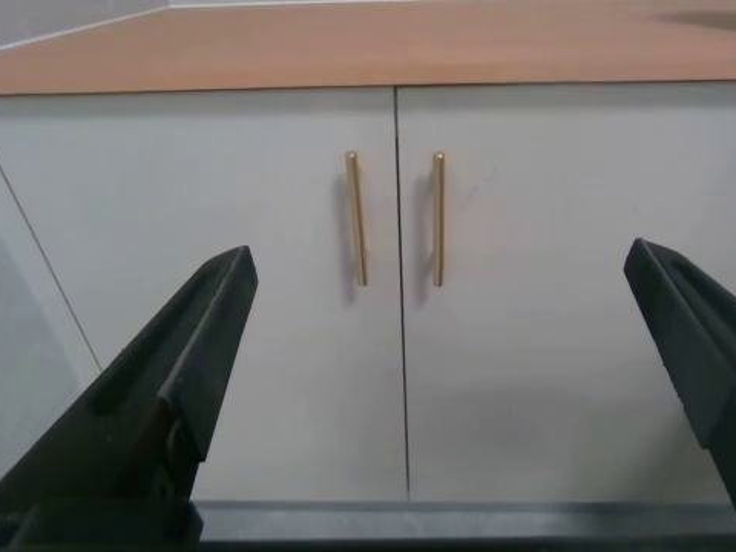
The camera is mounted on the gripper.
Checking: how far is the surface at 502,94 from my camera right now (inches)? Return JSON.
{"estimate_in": 16}

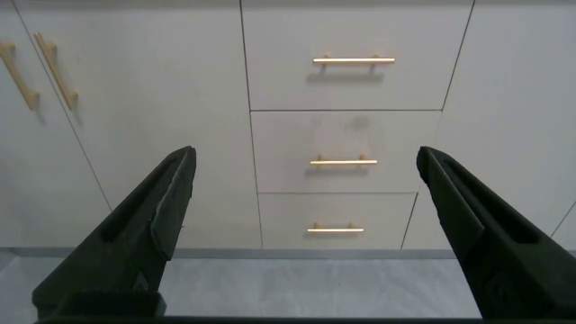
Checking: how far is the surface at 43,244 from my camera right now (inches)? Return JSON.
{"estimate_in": 33}

